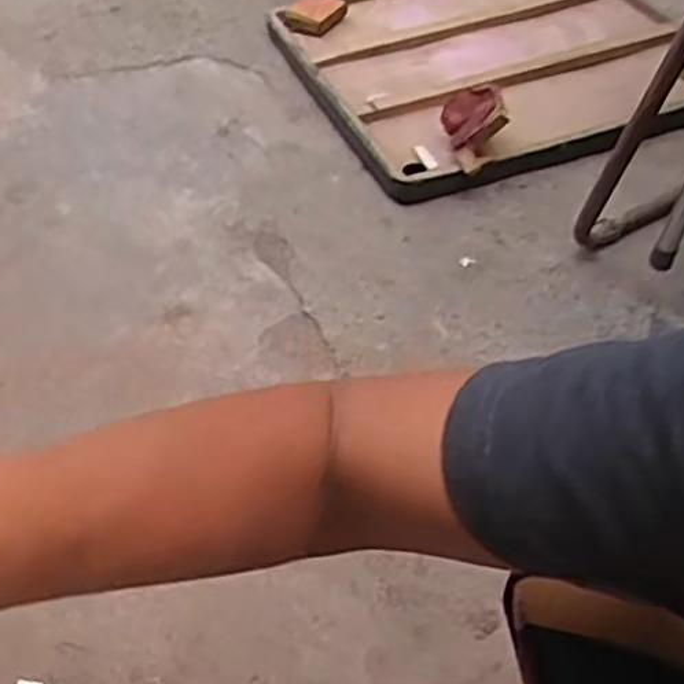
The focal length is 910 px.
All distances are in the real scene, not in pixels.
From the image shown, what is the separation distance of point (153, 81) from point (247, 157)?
1.157ft

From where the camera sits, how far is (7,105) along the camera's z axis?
1.53m

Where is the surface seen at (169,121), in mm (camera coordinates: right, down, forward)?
(-280, -359, 1449)

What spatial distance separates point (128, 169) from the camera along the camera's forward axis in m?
1.38

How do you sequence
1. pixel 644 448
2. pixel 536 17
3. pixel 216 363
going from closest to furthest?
pixel 644 448
pixel 216 363
pixel 536 17

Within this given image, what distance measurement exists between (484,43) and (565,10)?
235 mm

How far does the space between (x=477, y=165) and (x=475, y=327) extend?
0.977 ft

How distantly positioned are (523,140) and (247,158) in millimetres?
415

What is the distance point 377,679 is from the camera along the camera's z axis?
807 millimetres

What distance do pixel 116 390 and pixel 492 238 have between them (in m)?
0.53

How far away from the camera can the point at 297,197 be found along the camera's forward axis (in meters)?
1.31

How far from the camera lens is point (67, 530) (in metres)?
0.27

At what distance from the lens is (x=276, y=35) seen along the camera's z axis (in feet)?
5.41

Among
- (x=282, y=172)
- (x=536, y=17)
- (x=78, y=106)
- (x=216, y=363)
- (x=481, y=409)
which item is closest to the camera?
(x=481, y=409)

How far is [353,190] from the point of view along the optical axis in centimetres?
131.2

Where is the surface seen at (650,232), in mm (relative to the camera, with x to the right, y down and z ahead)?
(405, -144, 1210)

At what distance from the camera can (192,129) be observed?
143.4 cm

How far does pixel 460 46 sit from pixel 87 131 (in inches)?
26.33

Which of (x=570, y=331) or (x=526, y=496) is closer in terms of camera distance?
(x=526, y=496)

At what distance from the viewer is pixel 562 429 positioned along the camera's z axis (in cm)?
30.1

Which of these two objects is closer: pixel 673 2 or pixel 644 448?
pixel 644 448

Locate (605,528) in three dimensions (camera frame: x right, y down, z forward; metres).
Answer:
(0.083, 0.059, 0.295)

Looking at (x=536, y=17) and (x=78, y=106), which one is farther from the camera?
(x=536, y=17)
